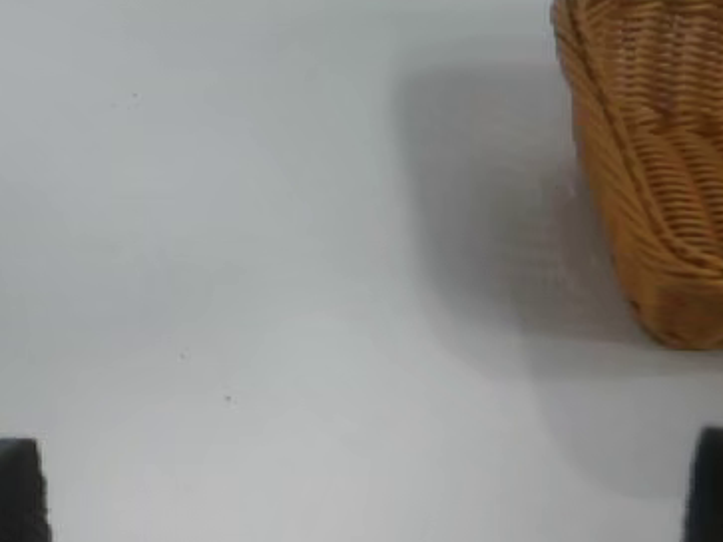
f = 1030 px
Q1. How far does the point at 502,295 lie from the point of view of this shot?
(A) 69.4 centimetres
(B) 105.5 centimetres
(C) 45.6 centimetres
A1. (C)

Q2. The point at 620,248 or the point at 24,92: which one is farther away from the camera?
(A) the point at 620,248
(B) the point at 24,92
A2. (B)

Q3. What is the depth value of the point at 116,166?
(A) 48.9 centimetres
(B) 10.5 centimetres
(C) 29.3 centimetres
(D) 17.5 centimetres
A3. (A)

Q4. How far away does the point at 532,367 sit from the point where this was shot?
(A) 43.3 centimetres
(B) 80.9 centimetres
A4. (A)

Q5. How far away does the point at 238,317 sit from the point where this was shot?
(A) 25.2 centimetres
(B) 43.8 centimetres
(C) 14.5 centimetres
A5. (B)

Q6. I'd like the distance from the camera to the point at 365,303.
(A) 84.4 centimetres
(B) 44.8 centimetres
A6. (B)

